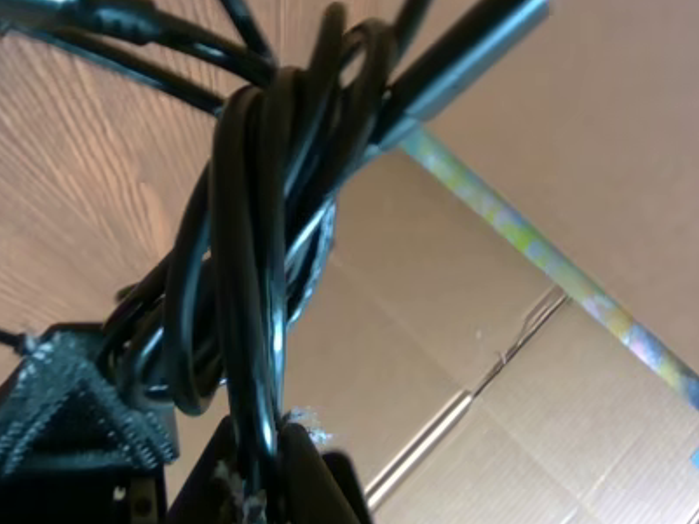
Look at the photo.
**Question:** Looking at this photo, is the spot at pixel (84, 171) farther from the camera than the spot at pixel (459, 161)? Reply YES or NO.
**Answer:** NO.

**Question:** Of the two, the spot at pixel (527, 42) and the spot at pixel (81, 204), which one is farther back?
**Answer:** spot at pixel (527, 42)

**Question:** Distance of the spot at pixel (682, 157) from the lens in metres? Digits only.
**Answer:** 0.575

